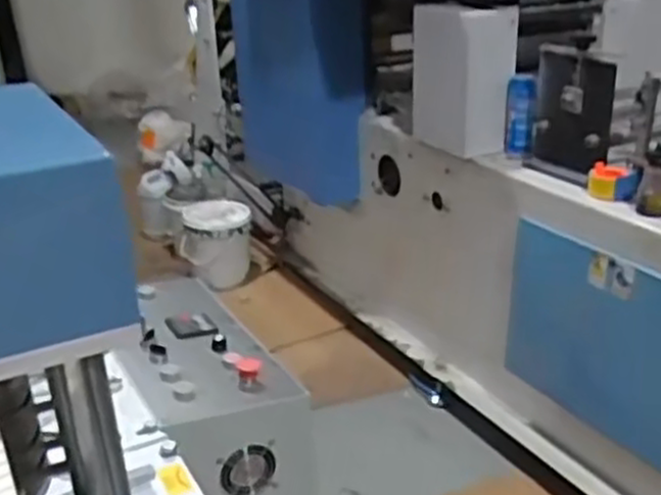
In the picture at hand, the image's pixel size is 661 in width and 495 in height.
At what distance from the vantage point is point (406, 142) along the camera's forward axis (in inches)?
86.72

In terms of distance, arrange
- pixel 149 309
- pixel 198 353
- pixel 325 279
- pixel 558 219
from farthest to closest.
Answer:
pixel 325 279, pixel 558 219, pixel 149 309, pixel 198 353

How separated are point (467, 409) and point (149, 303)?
109.7 centimetres

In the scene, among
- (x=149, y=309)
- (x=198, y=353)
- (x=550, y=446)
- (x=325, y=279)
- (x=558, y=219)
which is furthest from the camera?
(x=325, y=279)

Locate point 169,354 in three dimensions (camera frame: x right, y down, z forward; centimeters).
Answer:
(-25.3, 16.9, 125.7)

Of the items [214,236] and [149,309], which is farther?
[214,236]

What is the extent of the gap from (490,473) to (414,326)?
62.4 centimetres

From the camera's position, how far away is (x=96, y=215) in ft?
2.064

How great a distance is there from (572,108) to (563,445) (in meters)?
0.801

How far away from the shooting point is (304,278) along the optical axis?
2.891 m

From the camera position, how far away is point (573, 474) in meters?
1.869

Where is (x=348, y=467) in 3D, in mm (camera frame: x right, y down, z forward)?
(45, 540, 1918)

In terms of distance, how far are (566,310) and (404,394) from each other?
0.656 metres

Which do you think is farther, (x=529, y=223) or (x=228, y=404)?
(x=529, y=223)

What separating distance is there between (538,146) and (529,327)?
44.2cm

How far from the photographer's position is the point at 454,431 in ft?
6.932

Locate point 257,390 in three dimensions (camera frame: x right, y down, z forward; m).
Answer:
(-0.108, 0.213, 1.182)

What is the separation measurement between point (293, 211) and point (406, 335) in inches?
27.08

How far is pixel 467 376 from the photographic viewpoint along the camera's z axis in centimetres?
214.3

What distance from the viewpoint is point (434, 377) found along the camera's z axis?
230.2 centimetres

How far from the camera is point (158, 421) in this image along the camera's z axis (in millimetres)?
1109

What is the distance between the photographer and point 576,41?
5.664 feet

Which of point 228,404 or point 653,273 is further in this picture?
point 653,273
